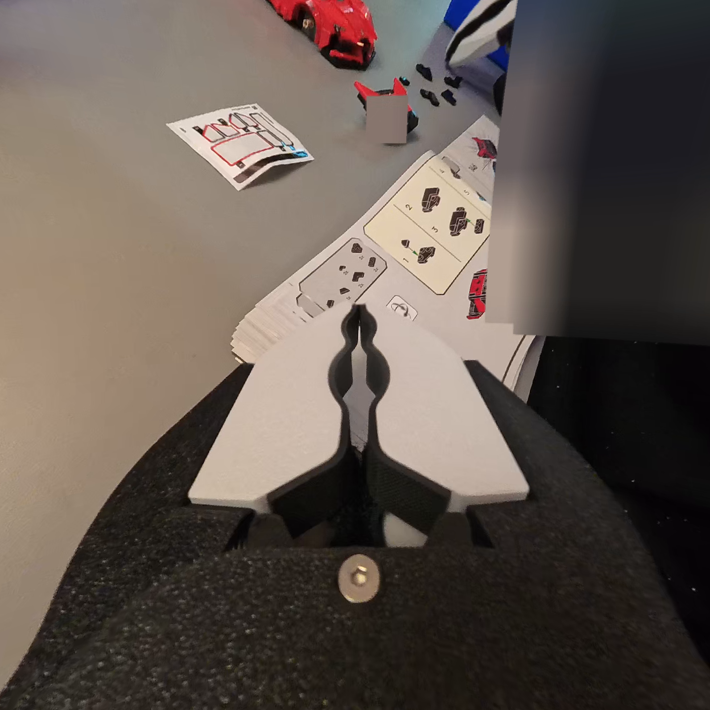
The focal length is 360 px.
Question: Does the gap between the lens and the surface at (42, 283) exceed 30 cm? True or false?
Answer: False.

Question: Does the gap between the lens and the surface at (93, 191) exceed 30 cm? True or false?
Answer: False.

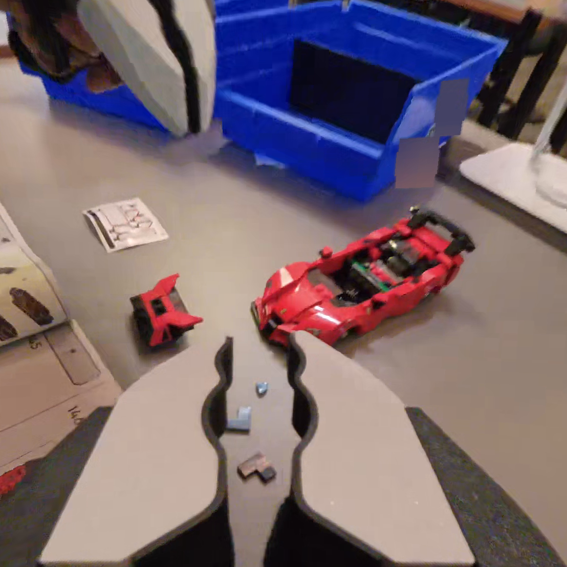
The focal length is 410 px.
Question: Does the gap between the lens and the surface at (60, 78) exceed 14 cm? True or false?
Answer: True.

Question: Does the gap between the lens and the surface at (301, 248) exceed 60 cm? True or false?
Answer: False.

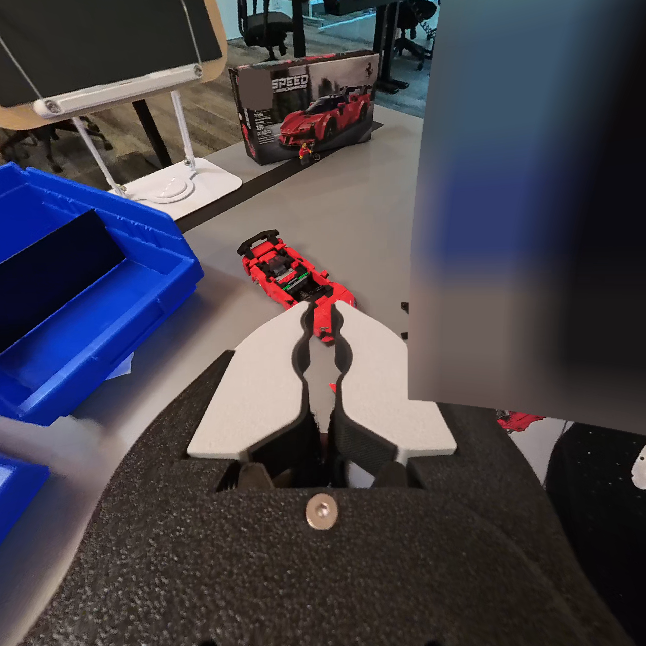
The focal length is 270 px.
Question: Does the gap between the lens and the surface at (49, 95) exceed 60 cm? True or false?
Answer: False.

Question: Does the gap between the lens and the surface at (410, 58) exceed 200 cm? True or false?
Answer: True.

